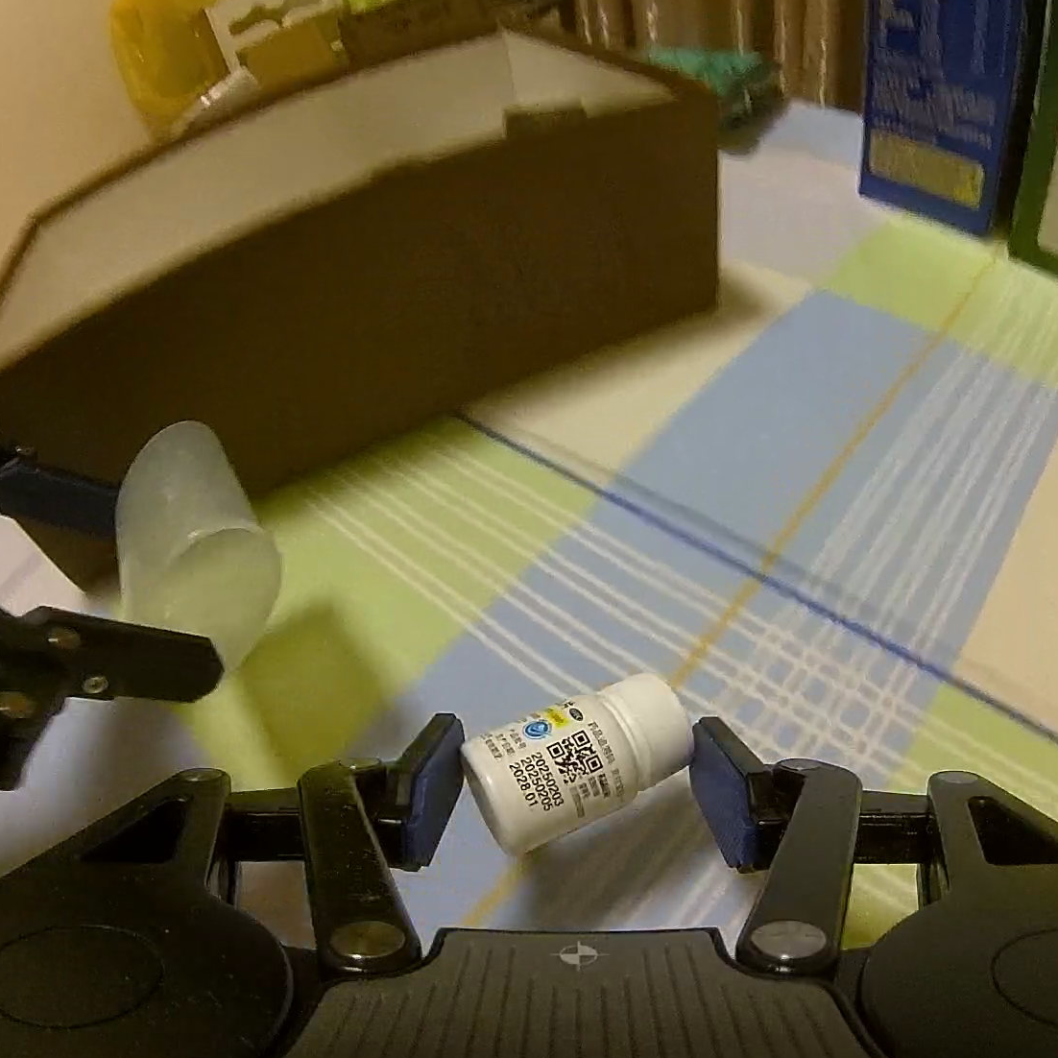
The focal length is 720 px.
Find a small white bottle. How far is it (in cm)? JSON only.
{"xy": [576, 760], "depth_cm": 12.9}
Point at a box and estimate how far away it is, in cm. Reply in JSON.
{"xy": [351, 257], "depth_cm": 23.6}
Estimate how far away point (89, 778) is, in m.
0.218
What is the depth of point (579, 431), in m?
0.294
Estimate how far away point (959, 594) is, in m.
0.225
